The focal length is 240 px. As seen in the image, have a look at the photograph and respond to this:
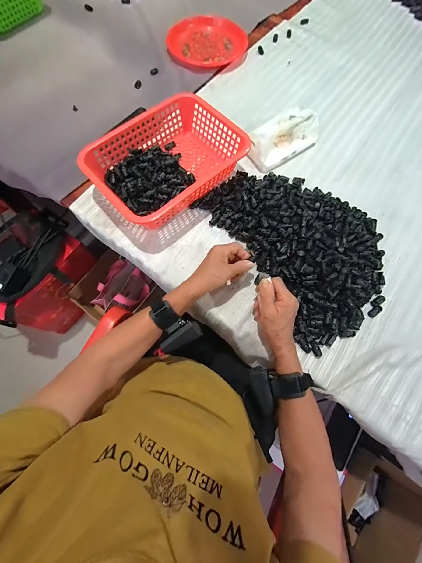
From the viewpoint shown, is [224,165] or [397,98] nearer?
[224,165]

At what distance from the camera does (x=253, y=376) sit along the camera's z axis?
1.322 feet

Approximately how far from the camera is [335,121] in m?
0.612

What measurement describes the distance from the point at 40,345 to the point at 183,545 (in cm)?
92.4

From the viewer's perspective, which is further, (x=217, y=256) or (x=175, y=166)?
(x=175, y=166)

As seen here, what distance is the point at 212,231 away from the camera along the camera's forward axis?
1.642 ft

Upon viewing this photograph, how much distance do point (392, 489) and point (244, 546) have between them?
0.835m

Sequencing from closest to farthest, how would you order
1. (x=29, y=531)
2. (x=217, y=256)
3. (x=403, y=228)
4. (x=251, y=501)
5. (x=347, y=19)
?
(x=29, y=531) < (x=251, y=501) < (x=217, y=256) < (x=403, y=228) < (x=347, y=19)

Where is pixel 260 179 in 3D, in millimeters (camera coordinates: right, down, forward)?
(111, -228, 533)

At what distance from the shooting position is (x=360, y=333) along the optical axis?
44.6 centimetres

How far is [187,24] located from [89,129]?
0.436 m

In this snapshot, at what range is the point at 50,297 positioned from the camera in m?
0.730

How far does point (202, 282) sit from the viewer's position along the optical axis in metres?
0.382

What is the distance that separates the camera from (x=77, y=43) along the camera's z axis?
610 mm

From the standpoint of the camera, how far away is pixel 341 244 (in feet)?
1.493

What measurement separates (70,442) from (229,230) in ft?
1.356

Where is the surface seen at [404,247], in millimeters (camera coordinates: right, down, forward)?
(403, -71, 497)

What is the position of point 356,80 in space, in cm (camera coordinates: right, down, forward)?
(40.1, -55.4, 65.8)

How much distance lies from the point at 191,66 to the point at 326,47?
40.2 centimetres

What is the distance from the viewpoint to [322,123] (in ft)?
2.001

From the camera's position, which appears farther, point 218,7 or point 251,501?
point 218,7

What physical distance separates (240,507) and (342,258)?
39.8 cm

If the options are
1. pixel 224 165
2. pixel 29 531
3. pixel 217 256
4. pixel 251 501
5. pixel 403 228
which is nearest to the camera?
pixel 29 531
